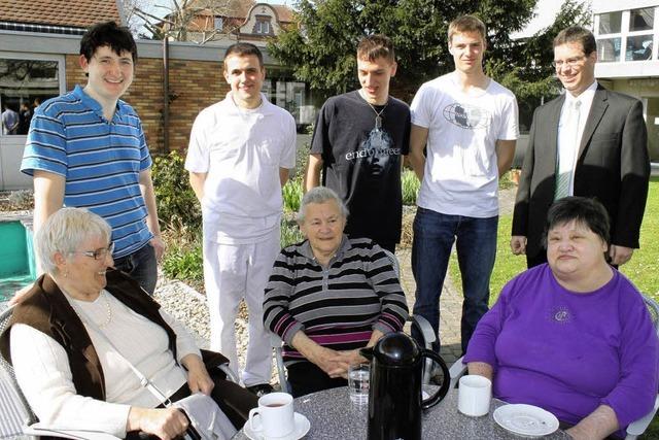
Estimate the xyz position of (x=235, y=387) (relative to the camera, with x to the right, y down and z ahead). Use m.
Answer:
(-0.39, 0.70, 2.46)

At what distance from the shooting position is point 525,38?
605 inches

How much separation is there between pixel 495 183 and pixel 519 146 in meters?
15.5

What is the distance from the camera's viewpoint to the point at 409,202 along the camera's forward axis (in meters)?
10.1

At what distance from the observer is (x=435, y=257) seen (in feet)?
11.9

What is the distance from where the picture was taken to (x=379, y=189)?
3475mm

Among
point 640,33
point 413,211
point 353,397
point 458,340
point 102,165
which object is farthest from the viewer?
point 640,33

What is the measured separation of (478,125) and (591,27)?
18.2 m

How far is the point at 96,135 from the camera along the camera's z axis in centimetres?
277

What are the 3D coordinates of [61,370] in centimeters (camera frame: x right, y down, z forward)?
(-93, 52, 205)

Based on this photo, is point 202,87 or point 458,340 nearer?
point 458,340

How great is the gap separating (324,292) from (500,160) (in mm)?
1531

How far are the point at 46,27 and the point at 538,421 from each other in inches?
527

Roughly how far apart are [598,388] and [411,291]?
385 cm

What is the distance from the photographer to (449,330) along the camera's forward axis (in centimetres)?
488

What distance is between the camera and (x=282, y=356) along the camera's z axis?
283cm

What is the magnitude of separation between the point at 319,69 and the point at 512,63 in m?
4.98

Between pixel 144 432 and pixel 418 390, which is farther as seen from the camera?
pixel 144 432

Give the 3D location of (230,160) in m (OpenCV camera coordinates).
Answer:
(-0.57, -0.34, 3.38)

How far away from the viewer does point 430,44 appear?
1455 cm

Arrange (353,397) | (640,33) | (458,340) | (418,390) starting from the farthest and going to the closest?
(640,33), (458,340), (353,397), (418,390)

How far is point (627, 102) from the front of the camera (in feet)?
10.2

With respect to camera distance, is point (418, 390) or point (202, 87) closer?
point (418, 390)
